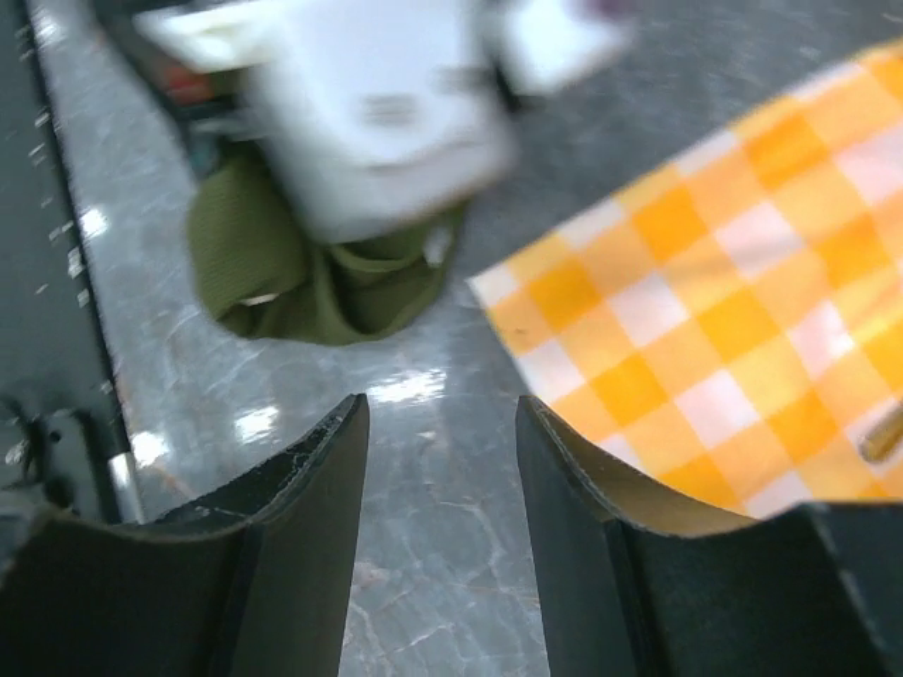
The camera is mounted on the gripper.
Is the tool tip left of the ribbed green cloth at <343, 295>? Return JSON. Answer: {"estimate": false}
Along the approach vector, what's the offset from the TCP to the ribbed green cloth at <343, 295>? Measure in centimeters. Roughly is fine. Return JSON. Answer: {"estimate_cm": 10}
